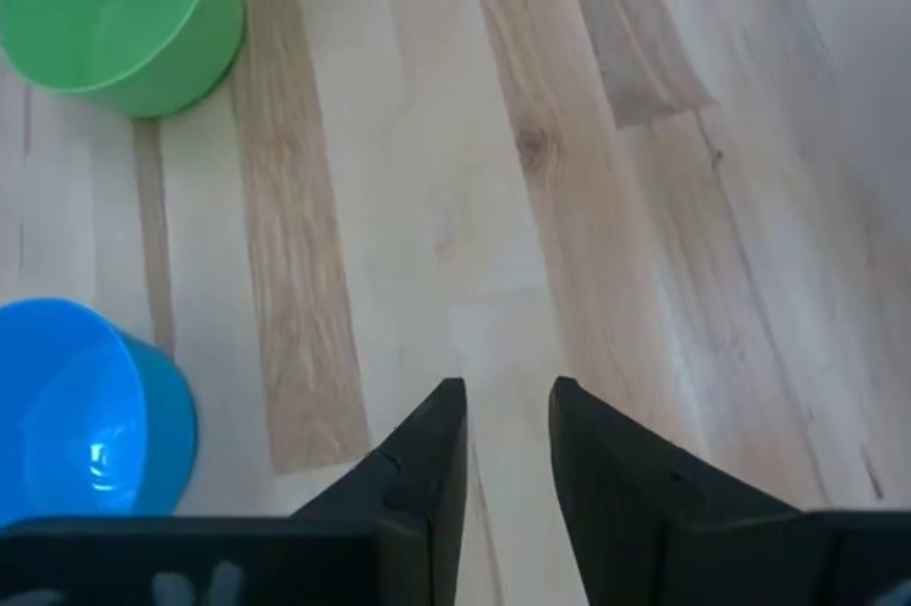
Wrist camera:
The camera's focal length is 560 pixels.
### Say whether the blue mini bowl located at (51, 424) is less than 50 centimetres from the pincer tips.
Yes.

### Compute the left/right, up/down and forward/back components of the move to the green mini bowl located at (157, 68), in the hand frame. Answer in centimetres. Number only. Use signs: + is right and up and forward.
[-14.4, +6.7, +17.0]

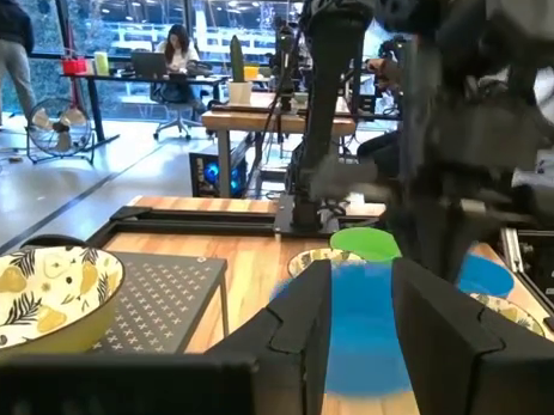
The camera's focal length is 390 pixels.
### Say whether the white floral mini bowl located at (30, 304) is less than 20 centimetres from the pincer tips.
No.

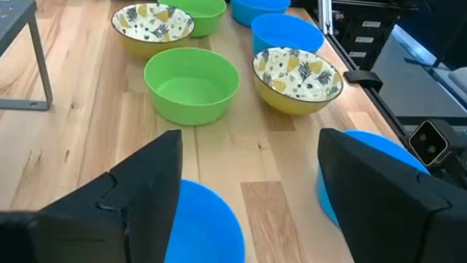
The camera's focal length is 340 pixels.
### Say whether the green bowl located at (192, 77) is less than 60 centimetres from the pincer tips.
Yes.

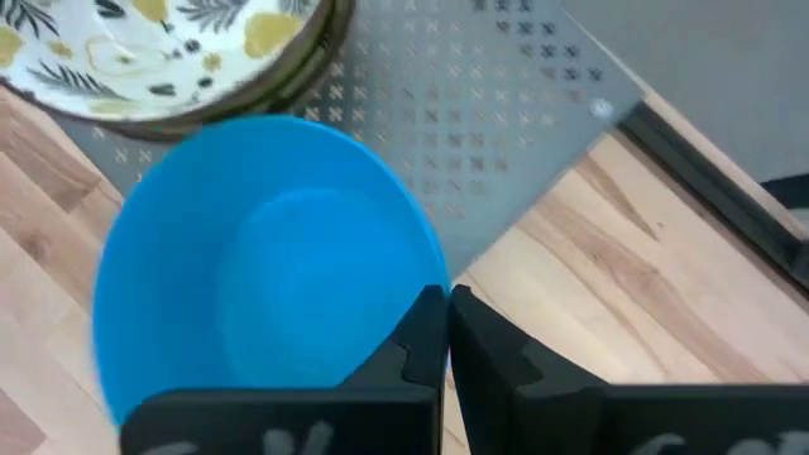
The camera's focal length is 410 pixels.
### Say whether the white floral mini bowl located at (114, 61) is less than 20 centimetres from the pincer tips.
Yes.

